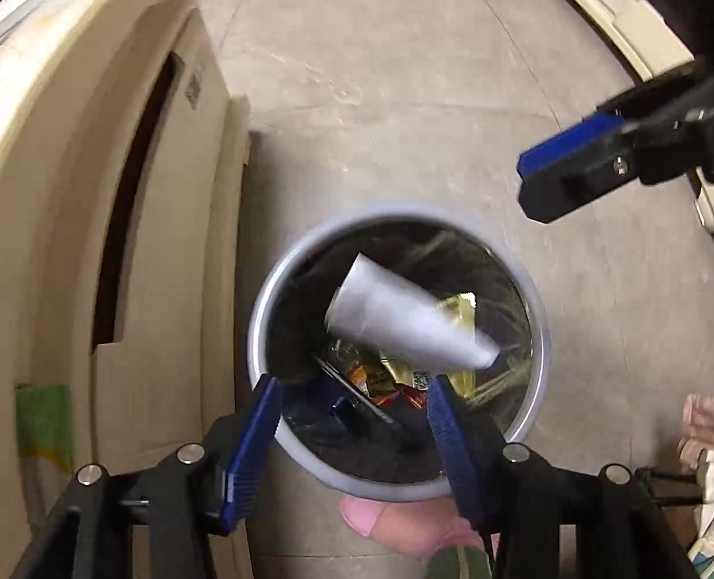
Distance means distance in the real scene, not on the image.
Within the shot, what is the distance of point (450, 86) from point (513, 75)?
0.193m

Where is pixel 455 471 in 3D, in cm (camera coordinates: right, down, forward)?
(2.4, 4.4, 7.7)

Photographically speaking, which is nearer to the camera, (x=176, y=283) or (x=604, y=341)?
(x=176, y=283)

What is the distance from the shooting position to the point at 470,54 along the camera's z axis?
721 mm

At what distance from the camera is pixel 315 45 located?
28.57 inches

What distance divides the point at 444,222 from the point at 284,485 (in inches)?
16.29

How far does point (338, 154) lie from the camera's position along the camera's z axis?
2.010 feet

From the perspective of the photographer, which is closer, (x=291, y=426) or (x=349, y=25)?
(x=291, y=426)

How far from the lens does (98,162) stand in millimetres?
208

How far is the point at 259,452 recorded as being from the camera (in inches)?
3.44

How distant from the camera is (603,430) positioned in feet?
1.506

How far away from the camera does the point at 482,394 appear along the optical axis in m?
0.307

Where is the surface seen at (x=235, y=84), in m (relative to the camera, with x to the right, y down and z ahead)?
(-0.272, -0.465, 0.682)

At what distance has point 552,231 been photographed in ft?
1.862

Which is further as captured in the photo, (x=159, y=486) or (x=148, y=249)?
(x=148, y=249)

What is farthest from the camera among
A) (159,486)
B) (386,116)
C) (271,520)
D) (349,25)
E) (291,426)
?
(349,25)

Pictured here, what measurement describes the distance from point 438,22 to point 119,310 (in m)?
1.010

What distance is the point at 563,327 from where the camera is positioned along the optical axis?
51.5 centimetres

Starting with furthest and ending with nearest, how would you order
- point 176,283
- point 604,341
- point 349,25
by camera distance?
point 349,25 → point 604,341 → point 176,283

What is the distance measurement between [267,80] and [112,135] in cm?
57.1

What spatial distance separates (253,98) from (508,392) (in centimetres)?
71.9

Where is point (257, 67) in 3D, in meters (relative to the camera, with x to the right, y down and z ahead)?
(-0.230, -0.523, 0.701)

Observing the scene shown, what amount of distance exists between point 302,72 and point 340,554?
0.917 meters
